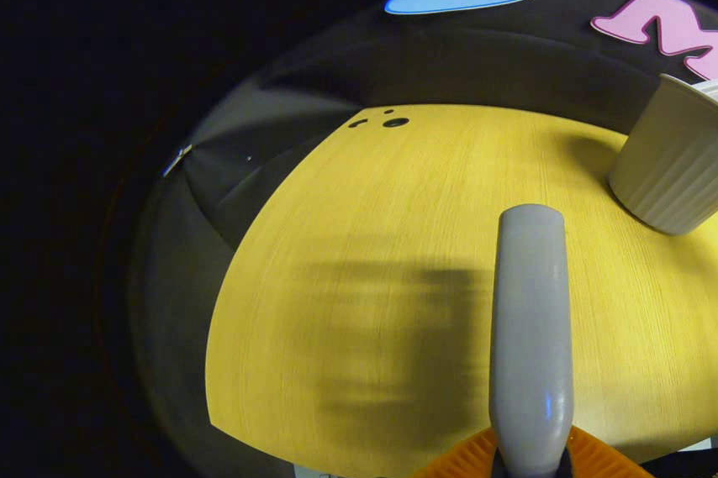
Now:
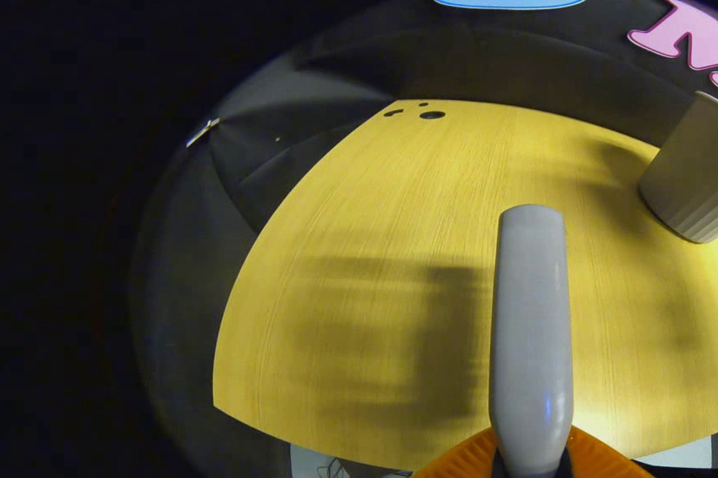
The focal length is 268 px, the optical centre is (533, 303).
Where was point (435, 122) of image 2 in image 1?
[400, 128]
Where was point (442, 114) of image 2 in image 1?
[406, 120]
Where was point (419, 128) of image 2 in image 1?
[384, 136]
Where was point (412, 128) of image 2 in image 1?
[377, 136]
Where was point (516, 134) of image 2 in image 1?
[481, 134]
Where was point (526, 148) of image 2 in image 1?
[491, 147]
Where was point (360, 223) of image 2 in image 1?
[324, 241]
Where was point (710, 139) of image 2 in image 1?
[681, 123]
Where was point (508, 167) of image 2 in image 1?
[470, 169]
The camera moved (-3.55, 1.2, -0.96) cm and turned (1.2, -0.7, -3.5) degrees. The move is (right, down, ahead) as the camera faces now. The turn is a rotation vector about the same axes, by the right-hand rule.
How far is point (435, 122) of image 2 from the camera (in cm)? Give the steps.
Same point in image 1: (400, 128)
Lens distortion: too large to triangulate
Depth ≈ 37.2 cm
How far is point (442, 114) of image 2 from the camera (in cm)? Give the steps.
Same point in image 1: (406, 120)
Lens distortion: too large to triangulate
Depth ≈ 39.1 cm
